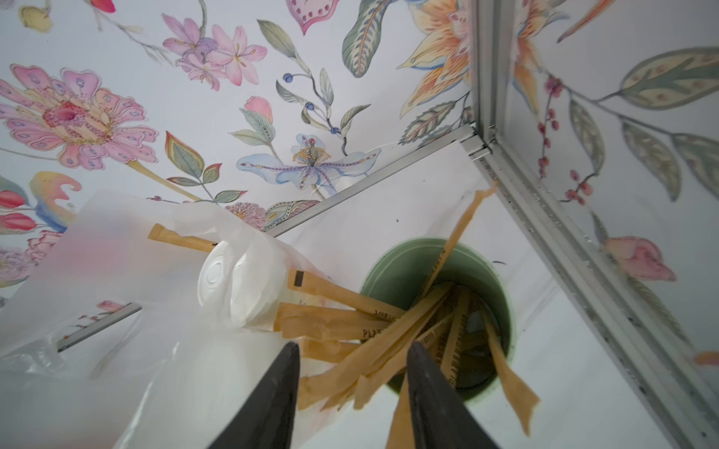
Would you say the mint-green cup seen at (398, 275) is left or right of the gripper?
right
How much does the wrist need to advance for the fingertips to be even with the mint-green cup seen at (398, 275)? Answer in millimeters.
120 millimeters
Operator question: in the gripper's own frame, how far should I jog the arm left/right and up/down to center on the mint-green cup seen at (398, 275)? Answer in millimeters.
right: 41 millimeters, down: 59 millimeters
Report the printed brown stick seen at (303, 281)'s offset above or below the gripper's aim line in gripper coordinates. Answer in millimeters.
down: 23 millimeters
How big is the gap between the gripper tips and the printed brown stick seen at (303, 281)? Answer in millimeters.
79 millimeters
